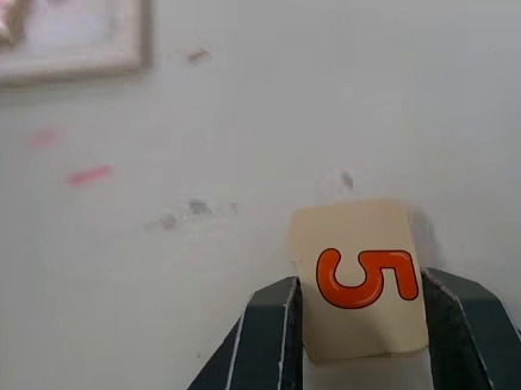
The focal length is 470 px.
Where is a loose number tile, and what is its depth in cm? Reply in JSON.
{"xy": [359, 279], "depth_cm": 10.2}
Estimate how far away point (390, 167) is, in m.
0.128
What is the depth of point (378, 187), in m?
0.125
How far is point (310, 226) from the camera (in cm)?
10.7
